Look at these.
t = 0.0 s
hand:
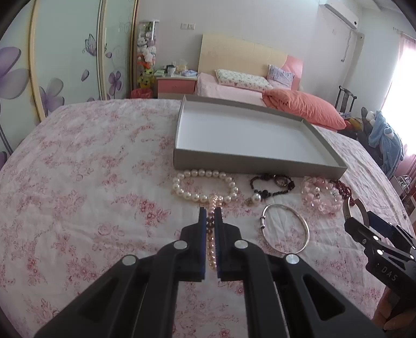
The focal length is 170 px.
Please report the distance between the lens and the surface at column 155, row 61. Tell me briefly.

About 1725 mm.

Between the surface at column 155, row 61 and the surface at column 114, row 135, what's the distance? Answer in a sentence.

My estimate is 2032 mm.

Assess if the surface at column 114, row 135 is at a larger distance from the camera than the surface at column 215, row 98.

No.

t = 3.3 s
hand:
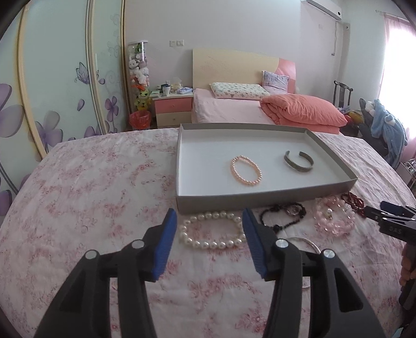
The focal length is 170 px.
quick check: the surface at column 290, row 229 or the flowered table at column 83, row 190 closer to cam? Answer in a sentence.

The surface at column 290, row 229 sits closer.

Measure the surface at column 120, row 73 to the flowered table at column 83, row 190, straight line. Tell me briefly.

Somewhere around 1997 mm.

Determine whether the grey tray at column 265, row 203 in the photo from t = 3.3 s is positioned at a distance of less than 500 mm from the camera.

Yes.

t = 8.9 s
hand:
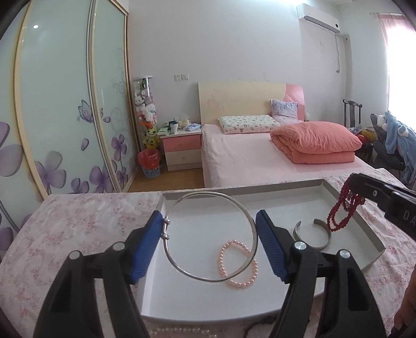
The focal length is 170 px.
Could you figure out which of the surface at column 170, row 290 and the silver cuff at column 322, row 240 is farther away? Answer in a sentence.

The silver cuff at column 322, row 240 is farther.

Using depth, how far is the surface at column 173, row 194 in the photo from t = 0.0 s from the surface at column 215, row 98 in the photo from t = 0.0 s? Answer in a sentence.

The distance is about 256 mm.

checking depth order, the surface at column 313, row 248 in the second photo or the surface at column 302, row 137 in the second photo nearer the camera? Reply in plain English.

The surface at column 313, row 248 in the second photo, I think.

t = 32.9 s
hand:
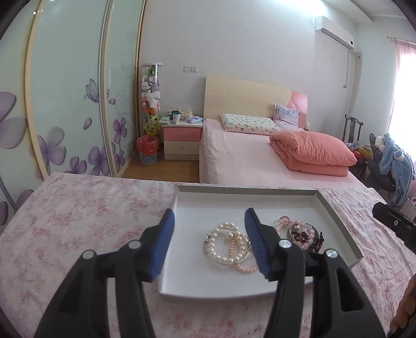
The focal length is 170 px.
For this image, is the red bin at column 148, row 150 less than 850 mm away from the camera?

No.

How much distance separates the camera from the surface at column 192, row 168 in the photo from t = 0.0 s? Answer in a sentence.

It's 220 mm away.

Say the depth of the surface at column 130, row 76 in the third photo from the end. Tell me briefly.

About 1615 mm from the camera.

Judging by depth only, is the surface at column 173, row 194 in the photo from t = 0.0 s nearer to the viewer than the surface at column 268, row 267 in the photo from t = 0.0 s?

No.

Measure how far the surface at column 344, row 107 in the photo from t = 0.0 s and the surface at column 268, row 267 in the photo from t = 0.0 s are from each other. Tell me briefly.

Looks like 2962 mm.

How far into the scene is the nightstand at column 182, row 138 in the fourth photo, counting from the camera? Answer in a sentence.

It's about 1874 mm away.

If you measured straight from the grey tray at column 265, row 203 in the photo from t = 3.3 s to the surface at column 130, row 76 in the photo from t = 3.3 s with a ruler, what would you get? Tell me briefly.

Just about 2076 mm.

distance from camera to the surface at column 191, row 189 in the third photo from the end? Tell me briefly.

241 mm or so.

